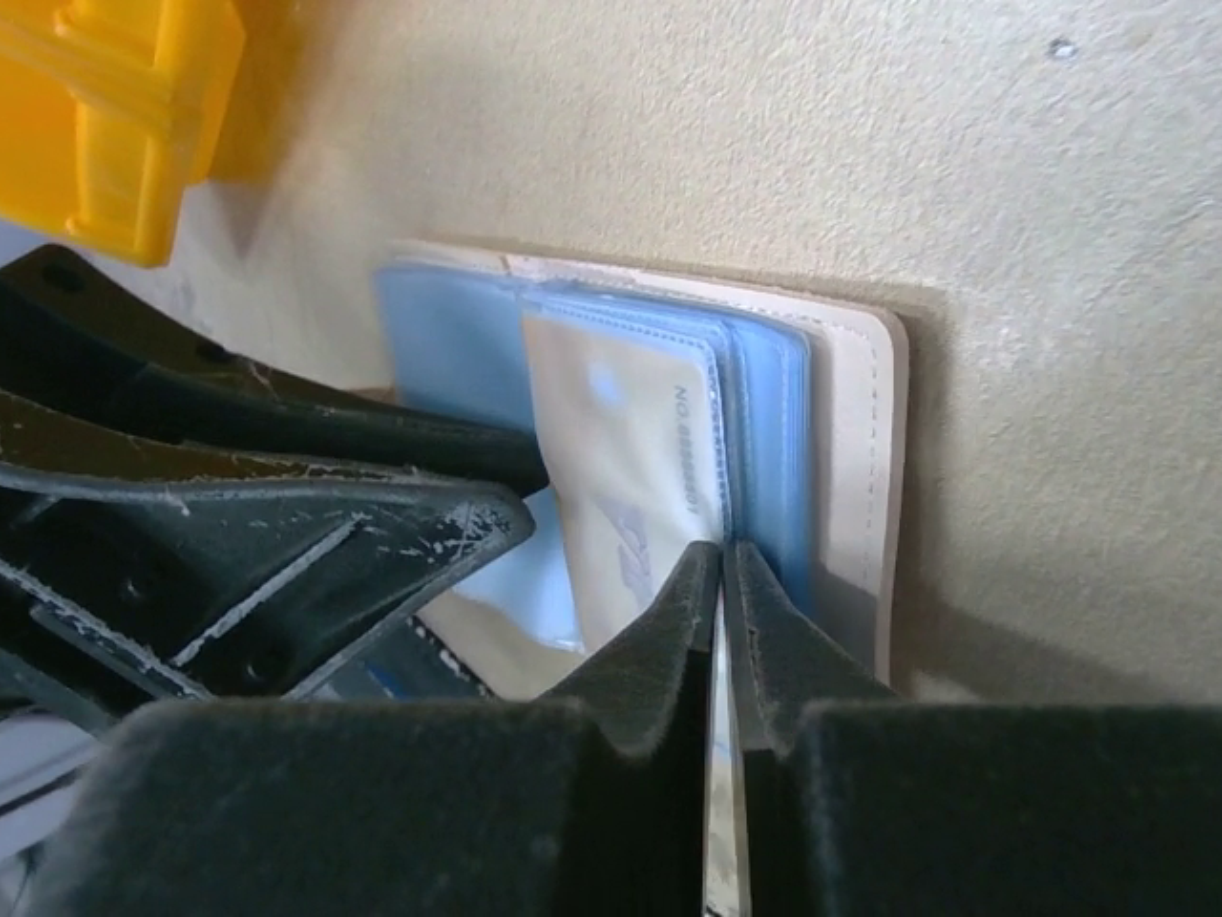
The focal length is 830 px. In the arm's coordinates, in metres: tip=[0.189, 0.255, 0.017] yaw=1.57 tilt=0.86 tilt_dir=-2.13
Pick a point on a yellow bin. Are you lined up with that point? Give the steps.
Yellow bin: at (123, 65)
Going straight down, the gripper lands at: (763, 534)
Error right in the picture: about -0.168 m
Error up in the picture: about 0.079 m
Picture right, in the arm's axes = (cos(yaw), sin(yaw)) = (cos(1.57), sin(1.57)) = (0.001, 1.000)
Picture up, in the arm's axes = (-sin(yaw), cos(yaw)) = (-1.000, 0.001)
Move = error right * picture right + error up * picture up = -0.168 * (0.001, 1.000) + 0.079 * (-1.000, 0.001) = (-0.079, -0.168) m
Goal = tip + move = (0.189, 0.255) + (-0.079, -0.168) = (0.110, 0.087) m
Distance to move = sqrt((-0.079)^2 + (-0.168)^2) = 0.186 m
Lined up (within 0.02 m)? 0.186 >= 0.02, so no
